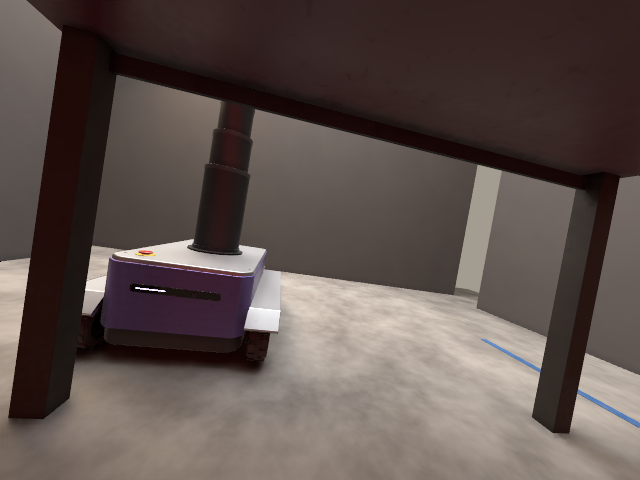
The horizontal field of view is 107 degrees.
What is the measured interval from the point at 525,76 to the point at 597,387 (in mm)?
1288

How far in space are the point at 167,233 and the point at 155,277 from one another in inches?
68.74

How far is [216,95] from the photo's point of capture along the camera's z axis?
478mm

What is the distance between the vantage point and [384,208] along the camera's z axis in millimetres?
2412

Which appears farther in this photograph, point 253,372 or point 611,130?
point 253,372

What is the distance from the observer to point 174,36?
1.279 feet

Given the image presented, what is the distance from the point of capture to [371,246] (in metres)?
2.411

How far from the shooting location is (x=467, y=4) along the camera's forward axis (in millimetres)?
265

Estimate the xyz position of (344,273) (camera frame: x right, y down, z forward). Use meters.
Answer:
(0.246, 0.336, 2.379)

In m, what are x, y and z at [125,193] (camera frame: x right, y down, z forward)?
(-1.659, -0.397, 2.024)

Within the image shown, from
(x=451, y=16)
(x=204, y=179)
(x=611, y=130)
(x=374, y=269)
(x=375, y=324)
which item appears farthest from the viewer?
(x=374, y=269)

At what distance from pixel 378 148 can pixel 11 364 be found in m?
2.538

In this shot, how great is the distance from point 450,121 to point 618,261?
1.588 metres

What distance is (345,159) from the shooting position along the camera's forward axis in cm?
232.0

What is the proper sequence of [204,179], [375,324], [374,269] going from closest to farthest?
[204,179]
[375,324]
[374,269]

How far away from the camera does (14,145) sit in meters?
1.203

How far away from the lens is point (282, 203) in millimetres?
2243

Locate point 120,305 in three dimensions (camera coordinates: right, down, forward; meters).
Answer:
(-0.511, 0.168, 0.608)

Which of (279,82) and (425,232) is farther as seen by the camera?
(425,232)

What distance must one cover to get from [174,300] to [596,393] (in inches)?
59.09

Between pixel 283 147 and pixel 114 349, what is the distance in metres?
1.960

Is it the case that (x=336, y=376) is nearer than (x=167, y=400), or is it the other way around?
(x=167, y=400)

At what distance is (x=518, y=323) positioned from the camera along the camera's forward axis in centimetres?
173.2
